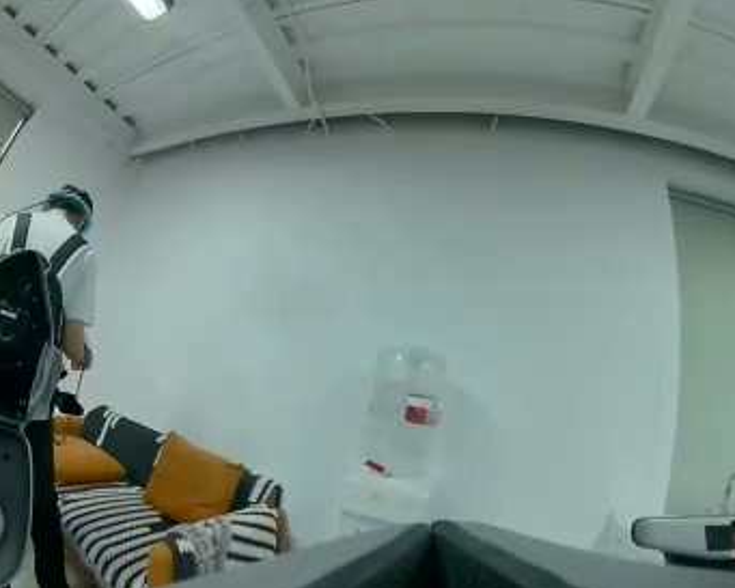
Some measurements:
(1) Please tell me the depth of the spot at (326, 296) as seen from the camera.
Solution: About 5.4 ft.
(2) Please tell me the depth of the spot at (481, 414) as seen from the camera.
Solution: About 3.9 ft.
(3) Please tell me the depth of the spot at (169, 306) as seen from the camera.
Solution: About 6.5 ft.
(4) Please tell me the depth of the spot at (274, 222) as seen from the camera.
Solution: About 6.4 ft.
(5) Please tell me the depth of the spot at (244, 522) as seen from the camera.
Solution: About 3.3 ft.
